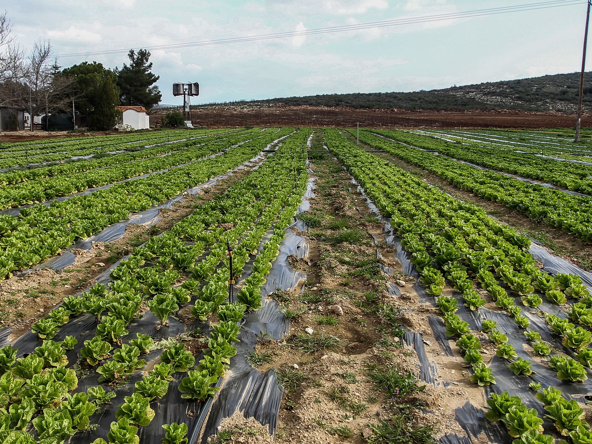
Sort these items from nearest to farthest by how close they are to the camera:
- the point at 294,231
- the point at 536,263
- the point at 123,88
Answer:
1. the point at 536,263
2. the point at 294,231
3. the point at 123,88

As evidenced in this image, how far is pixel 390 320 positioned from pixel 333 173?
1485cm

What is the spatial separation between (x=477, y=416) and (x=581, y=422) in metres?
0.91

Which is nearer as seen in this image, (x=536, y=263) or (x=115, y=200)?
(x=536, y=263)

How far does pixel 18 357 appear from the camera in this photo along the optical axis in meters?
4.78

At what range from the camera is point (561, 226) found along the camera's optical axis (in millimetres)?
10177

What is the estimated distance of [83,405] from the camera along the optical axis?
3.62m

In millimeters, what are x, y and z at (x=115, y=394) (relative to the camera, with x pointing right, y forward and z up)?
(-1884, 4018, -1808)

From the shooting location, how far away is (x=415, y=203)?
40.3 ft

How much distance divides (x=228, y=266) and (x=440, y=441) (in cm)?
479

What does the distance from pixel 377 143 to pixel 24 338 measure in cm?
3269

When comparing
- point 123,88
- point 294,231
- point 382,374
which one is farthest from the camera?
point 123,88

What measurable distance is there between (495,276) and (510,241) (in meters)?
2.31

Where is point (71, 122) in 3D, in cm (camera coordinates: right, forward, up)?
(-3284, 5625, 1452)

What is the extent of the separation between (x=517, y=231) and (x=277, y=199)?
7101 millimetres

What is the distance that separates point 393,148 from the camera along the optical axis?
1218 inches

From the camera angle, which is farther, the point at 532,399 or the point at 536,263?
the point at 536,263

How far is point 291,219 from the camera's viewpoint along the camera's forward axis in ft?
36.5

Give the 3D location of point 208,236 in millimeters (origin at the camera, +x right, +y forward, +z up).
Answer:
(-1977, 8611, -327)

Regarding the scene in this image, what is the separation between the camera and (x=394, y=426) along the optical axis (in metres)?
3.77

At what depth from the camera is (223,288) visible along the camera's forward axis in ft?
19.7

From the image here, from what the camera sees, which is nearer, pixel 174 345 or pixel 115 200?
pixel 174 345

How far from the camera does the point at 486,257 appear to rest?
25.3ft
